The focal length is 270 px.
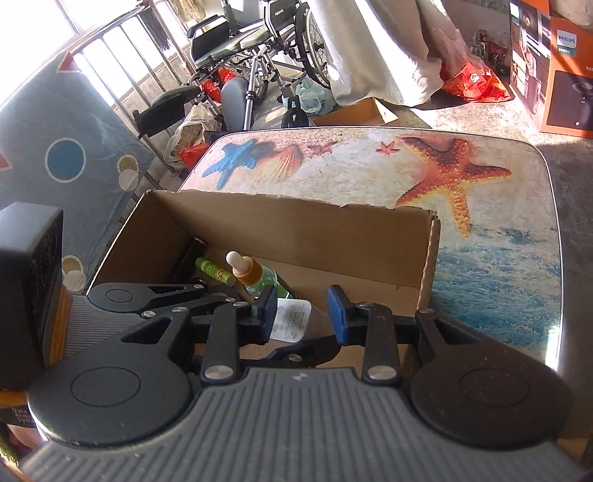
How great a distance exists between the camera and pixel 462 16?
40.17 inches

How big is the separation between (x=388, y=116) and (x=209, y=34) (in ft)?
3.462

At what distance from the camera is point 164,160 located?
148.0 cm

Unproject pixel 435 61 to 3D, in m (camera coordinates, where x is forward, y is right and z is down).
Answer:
(0.954, 0.592, -0.717)

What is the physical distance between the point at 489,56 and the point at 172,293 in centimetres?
180.1

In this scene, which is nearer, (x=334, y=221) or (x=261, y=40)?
(x=334, y=221)

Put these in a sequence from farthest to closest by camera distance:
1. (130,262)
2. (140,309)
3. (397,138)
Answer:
(397,138), (130,262), (140,309)

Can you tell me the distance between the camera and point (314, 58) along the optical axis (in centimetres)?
116.9

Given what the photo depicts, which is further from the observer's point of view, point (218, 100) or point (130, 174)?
point (218, 100)

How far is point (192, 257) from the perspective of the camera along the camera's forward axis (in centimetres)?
35.6

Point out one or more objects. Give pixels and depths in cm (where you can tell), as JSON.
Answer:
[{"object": "wheelchair", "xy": [252, 48], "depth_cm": 101.9}, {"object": "white label", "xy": [291, 320]}]

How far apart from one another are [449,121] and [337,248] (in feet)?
3.553

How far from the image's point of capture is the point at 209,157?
0.526 metres

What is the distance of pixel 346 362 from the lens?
0.226 metres

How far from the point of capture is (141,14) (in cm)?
109.3

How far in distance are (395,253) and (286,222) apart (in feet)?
0.312

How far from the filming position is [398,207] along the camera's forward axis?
0.172 meters

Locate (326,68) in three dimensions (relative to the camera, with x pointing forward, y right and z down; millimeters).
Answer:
(1213, 130, -774)
